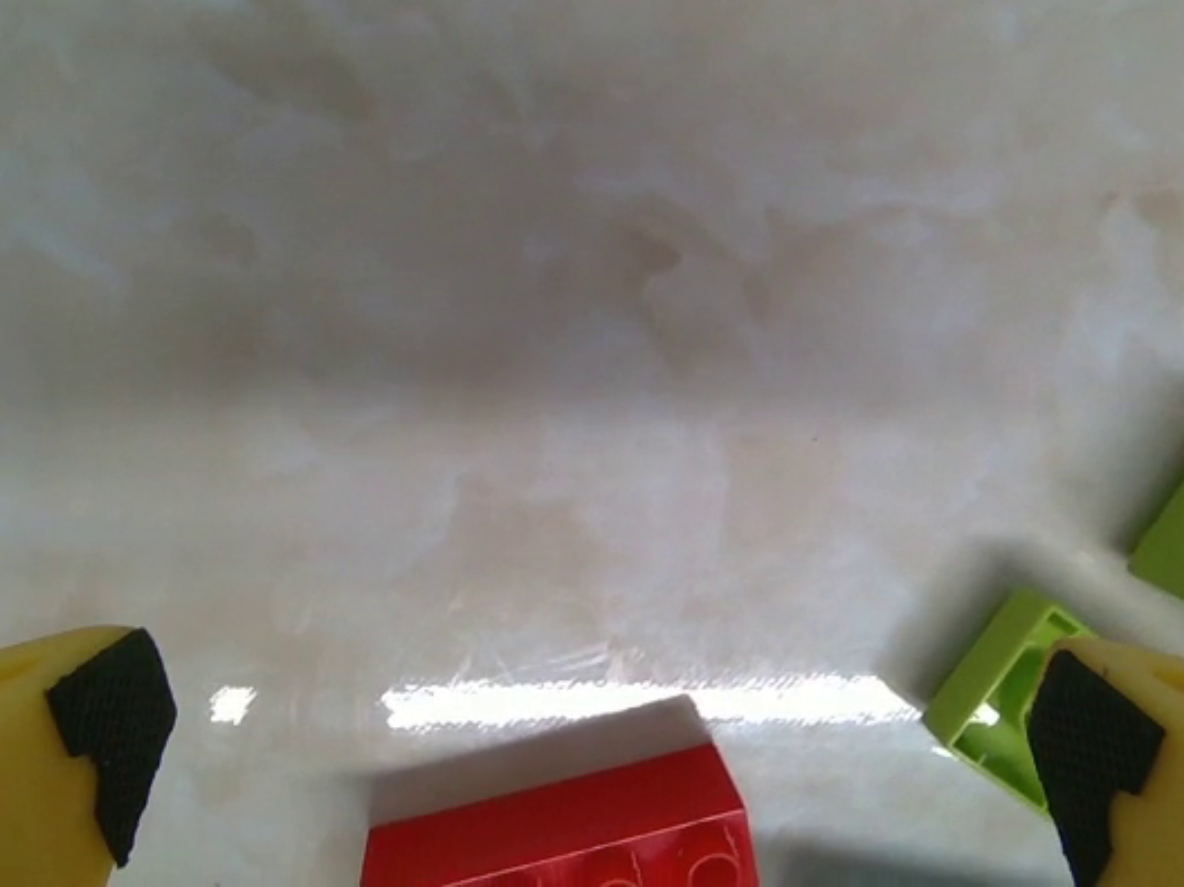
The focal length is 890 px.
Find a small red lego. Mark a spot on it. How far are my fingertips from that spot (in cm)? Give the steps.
Where the fingertips would meet: at (597, 678), depth: about 9.4 cm
Small red lego: at (661, 820), depth: about 14.5 cm
Ahead = object depth - fingertip depth = 14.5 - 9.4 = 5.1 cm
Right of the fingertips: about 1.1 cm
Down from the fingertips: about 4.3 cm
Total distance = sqrt(ahead^2 + right^2 + down^2) = sqrt(5.1^2 + 1.1^2 + 4.3^2) = 6.8 cm
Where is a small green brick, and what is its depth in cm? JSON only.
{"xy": [976, 717], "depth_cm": 16.0}
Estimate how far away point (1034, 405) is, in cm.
16.2
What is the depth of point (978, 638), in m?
0.165
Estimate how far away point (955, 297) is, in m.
0.157
